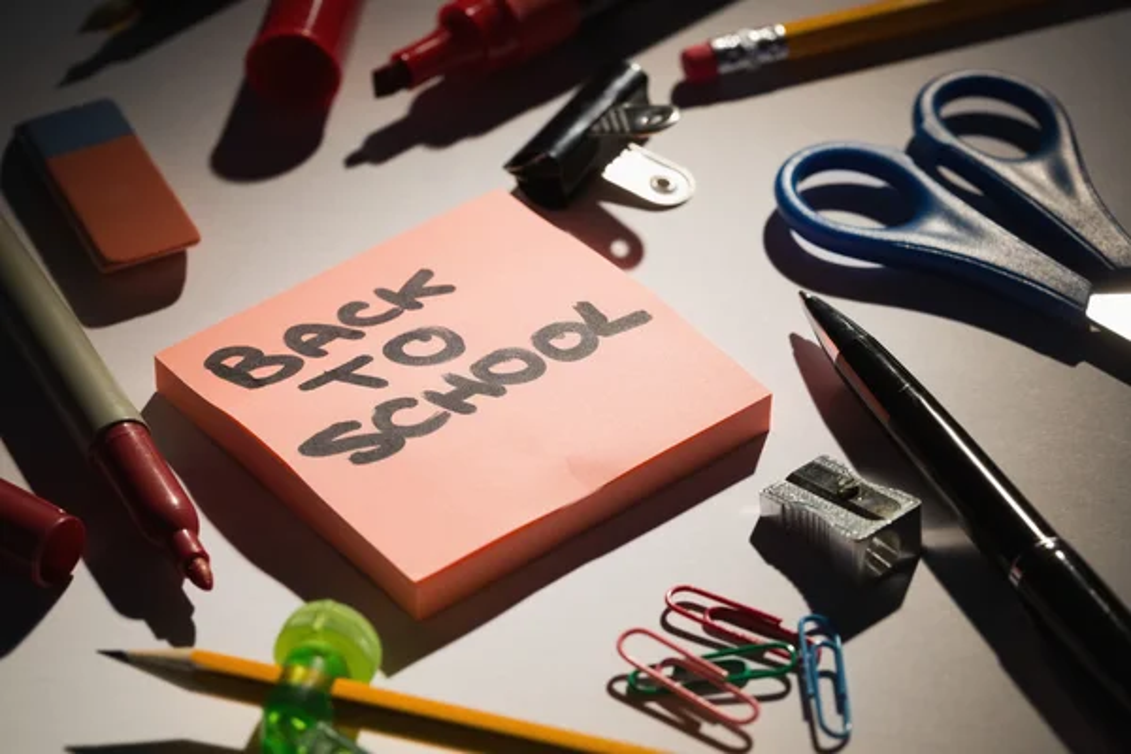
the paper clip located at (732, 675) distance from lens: 13.9 in
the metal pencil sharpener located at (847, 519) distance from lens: 14.4 in
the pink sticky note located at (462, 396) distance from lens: 15.4 in
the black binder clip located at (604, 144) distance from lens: 17.4 in
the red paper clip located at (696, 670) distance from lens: 13.9 in
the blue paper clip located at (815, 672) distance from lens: 14.0 in
